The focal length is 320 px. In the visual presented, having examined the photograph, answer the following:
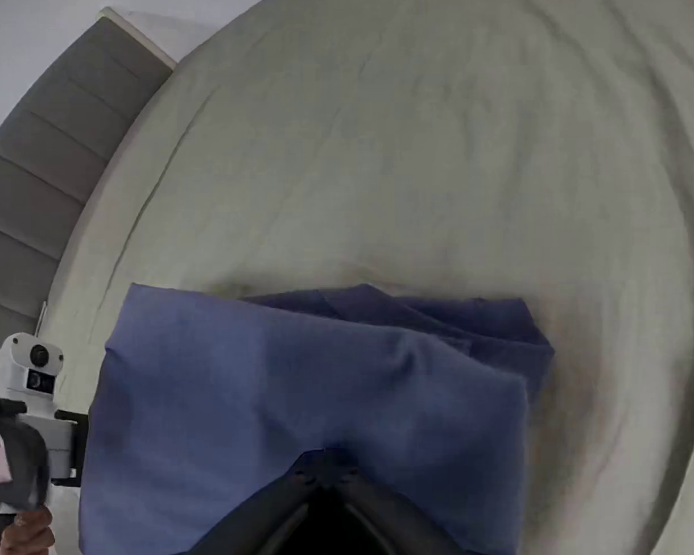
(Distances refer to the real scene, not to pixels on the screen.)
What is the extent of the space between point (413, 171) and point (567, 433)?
13.9 cm

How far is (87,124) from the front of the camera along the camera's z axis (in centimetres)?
65.3

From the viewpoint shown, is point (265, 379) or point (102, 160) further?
point (102, 160)

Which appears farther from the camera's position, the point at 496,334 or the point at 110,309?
the point at 110,309

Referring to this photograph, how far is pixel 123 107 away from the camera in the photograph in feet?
2.459

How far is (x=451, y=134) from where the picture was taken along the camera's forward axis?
164 millimetres

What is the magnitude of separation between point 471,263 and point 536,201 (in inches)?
1.70

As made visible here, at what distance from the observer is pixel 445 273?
13.4 centimetres

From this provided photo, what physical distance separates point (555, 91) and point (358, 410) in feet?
0.655

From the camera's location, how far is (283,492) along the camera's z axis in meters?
0.071

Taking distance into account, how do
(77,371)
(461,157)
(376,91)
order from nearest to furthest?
(461,157)
(376,91)
(77,371)

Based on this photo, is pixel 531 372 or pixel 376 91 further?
pixel 376 91

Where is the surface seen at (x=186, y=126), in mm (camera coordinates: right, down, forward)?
(-221, -222, 395)

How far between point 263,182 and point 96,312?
269mm

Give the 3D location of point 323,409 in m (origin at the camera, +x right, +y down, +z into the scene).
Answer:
(-0.009, 0.052, 0.119)

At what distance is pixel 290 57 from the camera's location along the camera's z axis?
0.323 m

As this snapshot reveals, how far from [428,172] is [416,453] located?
0.432ft

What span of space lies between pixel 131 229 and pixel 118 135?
68.0 cm

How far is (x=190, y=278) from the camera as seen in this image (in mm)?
222

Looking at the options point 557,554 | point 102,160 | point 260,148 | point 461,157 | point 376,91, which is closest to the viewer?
point 557,554

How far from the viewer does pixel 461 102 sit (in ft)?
0.561

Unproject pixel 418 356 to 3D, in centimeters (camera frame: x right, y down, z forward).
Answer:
(2.6, 2.8, 11.2)

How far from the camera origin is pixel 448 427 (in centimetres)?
10.0
